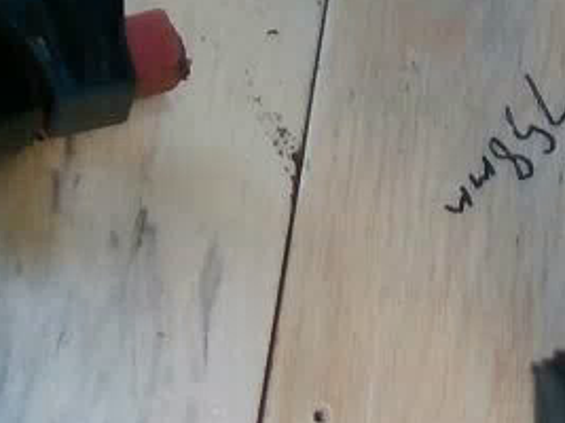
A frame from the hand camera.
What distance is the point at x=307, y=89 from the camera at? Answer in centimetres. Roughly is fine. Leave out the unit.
41
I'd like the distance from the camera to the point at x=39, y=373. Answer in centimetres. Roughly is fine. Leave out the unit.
34
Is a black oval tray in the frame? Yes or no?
no
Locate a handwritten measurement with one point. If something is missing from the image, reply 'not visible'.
x=511, y=157
